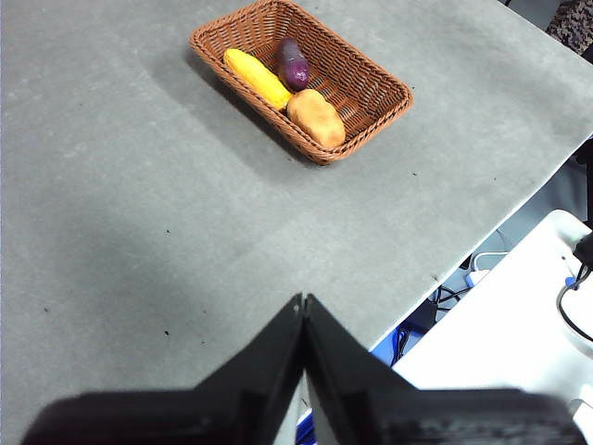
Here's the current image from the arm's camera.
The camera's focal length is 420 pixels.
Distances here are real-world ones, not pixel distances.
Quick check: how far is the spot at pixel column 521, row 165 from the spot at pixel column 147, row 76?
About 569 mm

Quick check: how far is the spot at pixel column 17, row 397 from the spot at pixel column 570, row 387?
About 574 mm

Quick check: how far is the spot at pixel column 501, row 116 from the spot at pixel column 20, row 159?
About 694 mm

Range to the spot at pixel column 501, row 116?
About 686 mm

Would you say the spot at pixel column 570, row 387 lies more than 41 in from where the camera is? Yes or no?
No

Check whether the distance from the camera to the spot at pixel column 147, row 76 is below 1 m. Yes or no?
Yes

